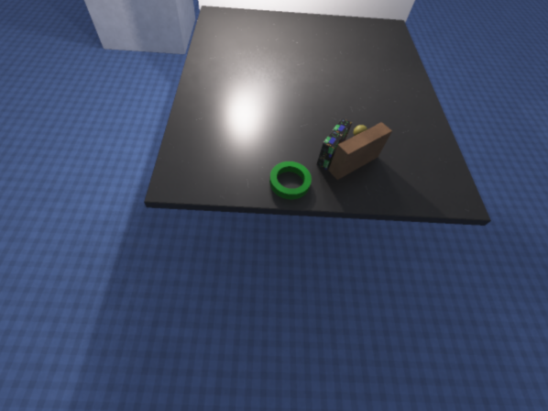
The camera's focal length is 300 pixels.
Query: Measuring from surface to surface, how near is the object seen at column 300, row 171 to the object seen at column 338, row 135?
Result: 4.9 cm
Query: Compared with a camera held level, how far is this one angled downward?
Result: 57 deg
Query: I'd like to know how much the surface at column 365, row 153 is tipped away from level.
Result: 90 deg
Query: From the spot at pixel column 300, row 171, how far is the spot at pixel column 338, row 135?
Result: 14.0 cm
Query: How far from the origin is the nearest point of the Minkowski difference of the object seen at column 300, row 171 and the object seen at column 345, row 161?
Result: 6.7 cm
